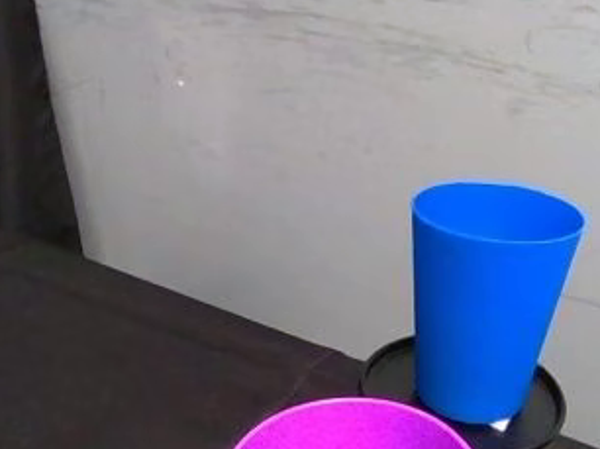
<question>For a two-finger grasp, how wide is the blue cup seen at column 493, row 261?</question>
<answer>It measures about 5.1 centimeters.</answer>
